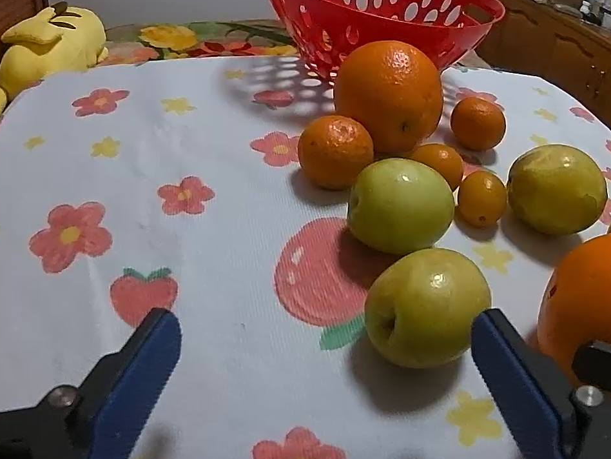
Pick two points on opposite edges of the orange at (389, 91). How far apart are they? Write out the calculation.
Actual size ≈ 7.5 cm
Edge pixels: (350, 53), (431, 132)
Size in pixels = √((431 - 350)² + (132 - 53)²) = 113 px
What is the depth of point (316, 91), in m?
0.352
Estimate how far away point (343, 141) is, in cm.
22.6
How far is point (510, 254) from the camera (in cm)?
22.1
